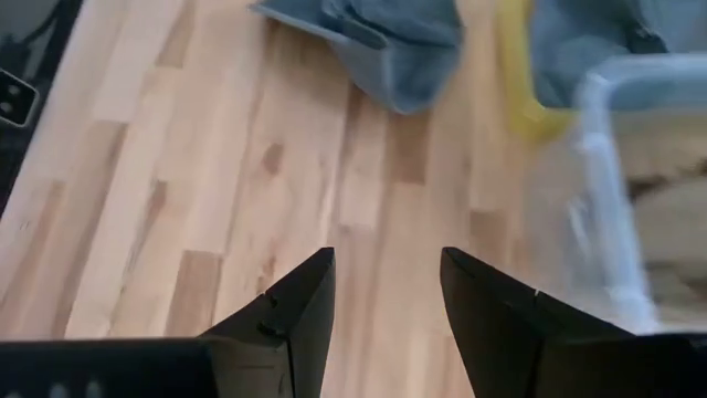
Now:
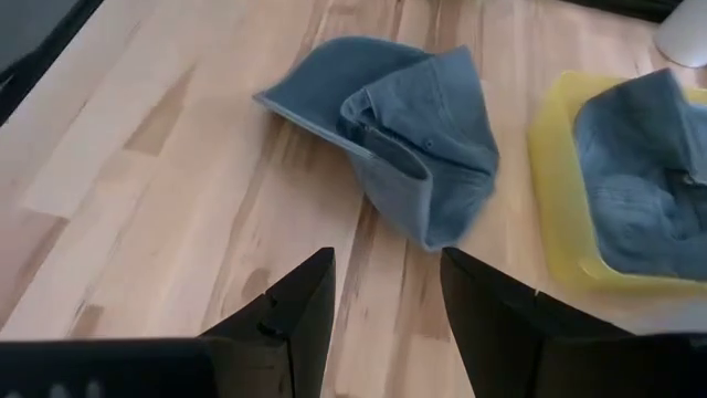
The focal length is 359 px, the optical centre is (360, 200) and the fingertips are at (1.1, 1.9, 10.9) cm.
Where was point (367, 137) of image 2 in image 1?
[345, 26]
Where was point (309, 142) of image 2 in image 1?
[300, 41]
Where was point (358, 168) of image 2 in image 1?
[339, 54]
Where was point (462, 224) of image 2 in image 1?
[430, 89]
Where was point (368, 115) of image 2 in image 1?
[349, 11]
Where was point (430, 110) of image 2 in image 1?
[402, 1]
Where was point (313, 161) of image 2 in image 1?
[305, 58]
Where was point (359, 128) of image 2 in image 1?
[339, 20]
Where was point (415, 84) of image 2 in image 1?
out of view
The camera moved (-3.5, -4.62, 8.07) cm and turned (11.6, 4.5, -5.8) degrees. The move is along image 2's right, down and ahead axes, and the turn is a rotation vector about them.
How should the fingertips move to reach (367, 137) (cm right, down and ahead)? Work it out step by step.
Same point in image 1: (345, 26)
Lens distortion: small
Corrected for the turn = (345, 26) rotated by (-11.6, -4.5, 5.8) degrees = (332, 106)
Disparity in x = 332 - 367 = -35 px
Pixels from centre = 332 - 360 = -28 px
Depth = (focal length * move right - pixels from centre * move ahead) / disparity = (359 * (-3.5) - (-28) * 8.07) / (-35) = (-1256.5 - (-225.96)) / (-35) = -1030.54 / (-35) = 29.4 cm
Right of the camera = (x - centre x) * depth / focal length = (367 - 360) * 29.4 / 359 = 0.6 cm
Down from the camera = (y - centre y) * depth / focal length = (137 - 200) * 29.4 / 359 = -5.2 cm
Offset = (right, down, depth) - fingertips = (0.6, -5.2, 29.4) - (1.1, 1.9, 10.9) = (-0.5, -7.1, 18.5) cm
Between the fingers? no
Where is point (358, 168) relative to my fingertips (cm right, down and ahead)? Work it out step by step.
Same point in image 1: (339, 54)
Lens distortion: small
Corrected for the turn = (339, 54) rotated by (-11.6, -4.5, 5.8) degrees = (323, 130)
Disparity in y = 130 - 168 = -38 px
Pixels from centre = 130 - 200 = -70 px
Depth = (focal length * move down - pixels from centre * move ahead) / disparity = (359 * (-4.62) - (-70) * 8.07) / (-38) = (-1658.58 - (-564.9)) / (-38) = -1093.68 / (-38) = 28.8 cm
Right of the camera = (x - centre x) * depth / focal length = (358 - 360) * 28.8 / 359 = -0.2 cm
Down from the camera = (y - centre y) * depth / focal length = (168 - 200) * 28.8 / 359 = -2.6 cm
Offset = (right, down, depth) - fingertips = (-0.2, -2.6, 28.8) - (1.1, 1.9, 10.9) = (-1.3, -4.5, 17.9) cm
Between the fingers? no
